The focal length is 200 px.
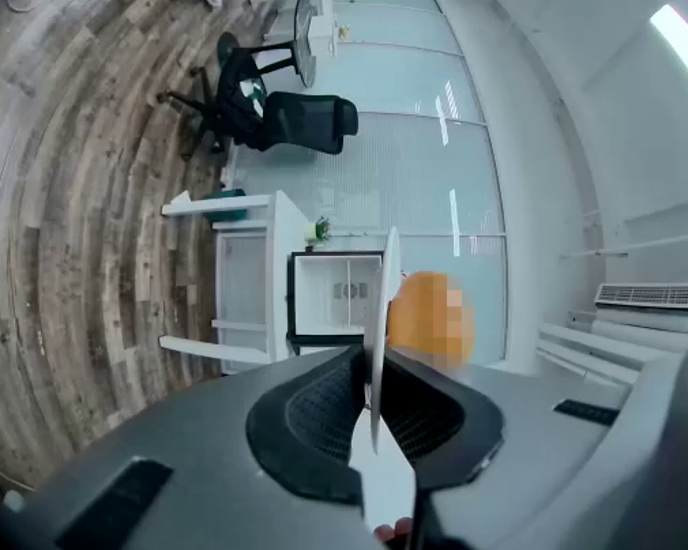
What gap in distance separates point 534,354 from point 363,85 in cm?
289.1

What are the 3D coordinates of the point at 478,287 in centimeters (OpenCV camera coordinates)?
(103.6, 12.6, 140.1)

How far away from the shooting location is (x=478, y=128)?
1307 millimetres

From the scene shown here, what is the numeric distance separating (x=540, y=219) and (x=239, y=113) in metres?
2.37

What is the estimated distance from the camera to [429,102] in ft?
4.35

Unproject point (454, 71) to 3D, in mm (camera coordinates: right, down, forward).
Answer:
(1071, -2030, 1276)

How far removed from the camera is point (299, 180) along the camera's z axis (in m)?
1.44

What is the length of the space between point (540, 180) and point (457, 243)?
3.709 feet

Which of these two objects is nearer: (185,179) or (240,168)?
(185,179)

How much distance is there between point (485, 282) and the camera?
1393mm

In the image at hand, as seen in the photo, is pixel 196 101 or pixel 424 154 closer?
pixel 196 101

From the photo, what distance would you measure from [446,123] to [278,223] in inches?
64.38

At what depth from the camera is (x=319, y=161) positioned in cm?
142.3

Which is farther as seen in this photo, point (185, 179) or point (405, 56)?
point (405, 56)

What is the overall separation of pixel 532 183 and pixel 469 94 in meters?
1.05

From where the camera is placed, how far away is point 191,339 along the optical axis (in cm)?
121.9

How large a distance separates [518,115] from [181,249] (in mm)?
3096

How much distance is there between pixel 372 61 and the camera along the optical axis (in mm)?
1329

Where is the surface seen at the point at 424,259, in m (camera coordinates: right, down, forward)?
(0.584, -0.106, 1.421)

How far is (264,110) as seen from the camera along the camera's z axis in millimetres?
1058

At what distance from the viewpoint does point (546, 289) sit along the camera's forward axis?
132.2cm
